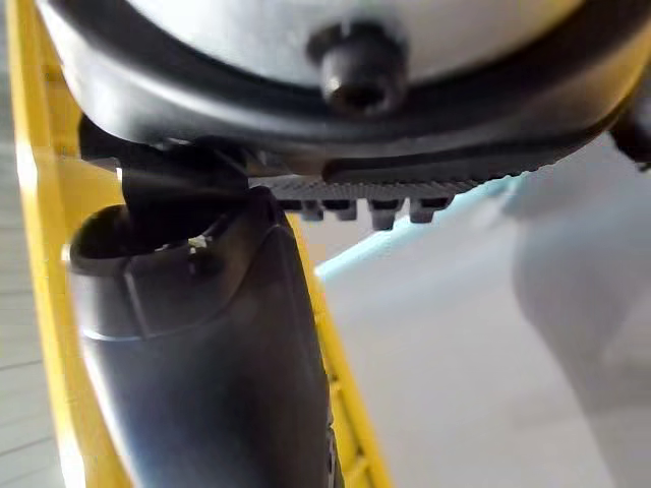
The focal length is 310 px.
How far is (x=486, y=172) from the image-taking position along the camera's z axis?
0.069 metres

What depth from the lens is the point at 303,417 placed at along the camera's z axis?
7.0 centimetres

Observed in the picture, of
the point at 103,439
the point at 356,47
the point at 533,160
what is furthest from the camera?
the point at 103,439

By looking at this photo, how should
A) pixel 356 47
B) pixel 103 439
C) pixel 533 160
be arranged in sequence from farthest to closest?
1. pixel 103 439
2. pixel 533 160
3. pixel 356 47

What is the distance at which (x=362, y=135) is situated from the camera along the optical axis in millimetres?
55

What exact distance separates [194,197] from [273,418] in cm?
4.8

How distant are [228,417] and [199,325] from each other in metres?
0.020

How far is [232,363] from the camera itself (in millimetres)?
60

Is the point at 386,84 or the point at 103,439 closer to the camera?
the point at 386,84

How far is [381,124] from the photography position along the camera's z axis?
5.3 centimetres

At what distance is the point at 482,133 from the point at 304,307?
2.07 inches

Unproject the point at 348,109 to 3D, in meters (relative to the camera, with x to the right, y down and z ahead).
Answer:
(0.003, -0.023, 0.051)

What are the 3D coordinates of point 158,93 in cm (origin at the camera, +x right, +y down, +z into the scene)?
(-2.8, -2.5, 4.9)

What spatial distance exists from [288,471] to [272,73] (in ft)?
0.263

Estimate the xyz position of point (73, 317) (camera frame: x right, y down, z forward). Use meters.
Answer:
(-0.097, 0.026, 0.115)

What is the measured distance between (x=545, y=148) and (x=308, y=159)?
48 millimetres

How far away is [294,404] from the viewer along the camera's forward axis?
0.225ft

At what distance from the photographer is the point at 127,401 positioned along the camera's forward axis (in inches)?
2.37

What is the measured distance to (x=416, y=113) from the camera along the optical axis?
0.175 ft

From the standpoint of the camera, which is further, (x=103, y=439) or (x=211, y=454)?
(x=103, y=439)

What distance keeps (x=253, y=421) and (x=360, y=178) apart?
5.7 centimetres

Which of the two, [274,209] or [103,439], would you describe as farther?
[103,439]

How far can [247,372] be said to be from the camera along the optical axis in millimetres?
61
